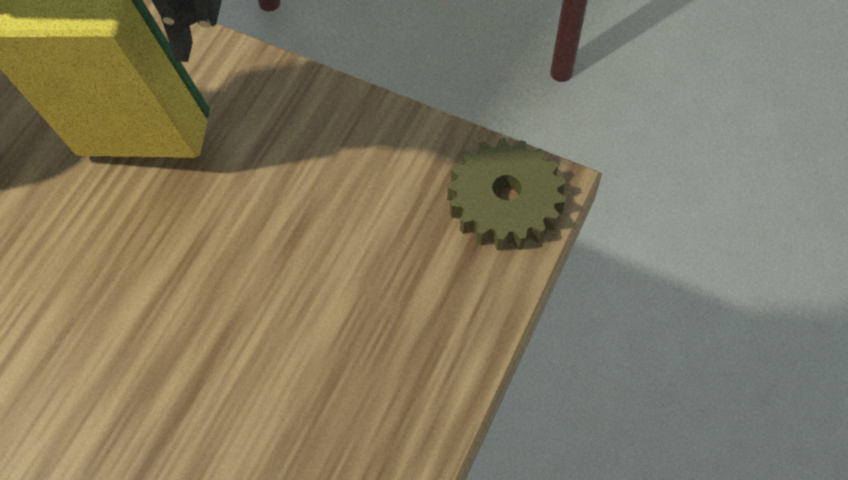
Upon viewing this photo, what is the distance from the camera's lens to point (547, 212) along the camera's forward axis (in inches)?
21.74

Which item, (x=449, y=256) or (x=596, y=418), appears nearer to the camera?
(x=449, y=256)

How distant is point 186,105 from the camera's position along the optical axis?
1.765 ft

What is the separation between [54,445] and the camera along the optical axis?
50.5 cm

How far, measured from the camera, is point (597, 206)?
128.3cm

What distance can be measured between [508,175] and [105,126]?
19.8cm

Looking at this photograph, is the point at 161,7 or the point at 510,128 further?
the point at 510,128

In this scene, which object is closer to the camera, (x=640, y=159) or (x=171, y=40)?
(x=171, y=40)

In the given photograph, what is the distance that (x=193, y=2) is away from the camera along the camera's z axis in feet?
1.515

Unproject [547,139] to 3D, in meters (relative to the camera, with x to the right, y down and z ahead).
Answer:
(0.146, -0.119, 1.327)

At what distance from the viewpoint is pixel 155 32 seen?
0.503 m

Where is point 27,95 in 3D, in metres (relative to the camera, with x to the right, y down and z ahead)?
(-0.184, -0.067, 0.519)

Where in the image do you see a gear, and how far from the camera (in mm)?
[500, 213], 552 mm

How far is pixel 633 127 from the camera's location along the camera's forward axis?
52.60 inches

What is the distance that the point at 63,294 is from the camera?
54.1cm

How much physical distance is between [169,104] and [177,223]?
0.226 ft

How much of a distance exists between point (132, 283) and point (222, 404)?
7.9 cm

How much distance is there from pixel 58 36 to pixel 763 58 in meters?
1.090
